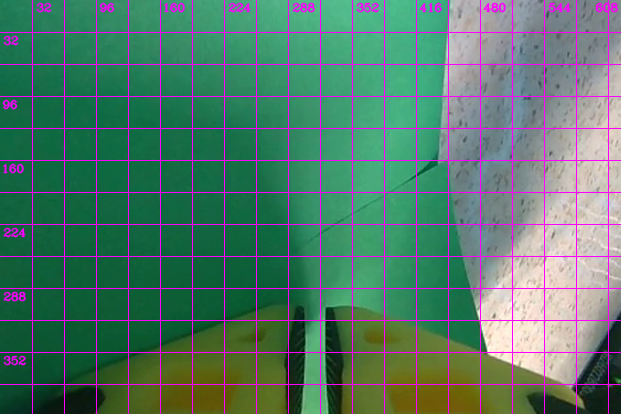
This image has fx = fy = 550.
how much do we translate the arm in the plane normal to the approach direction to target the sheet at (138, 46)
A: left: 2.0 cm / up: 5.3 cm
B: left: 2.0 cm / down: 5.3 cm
A
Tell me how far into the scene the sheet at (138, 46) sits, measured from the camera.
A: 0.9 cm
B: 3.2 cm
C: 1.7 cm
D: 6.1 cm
D
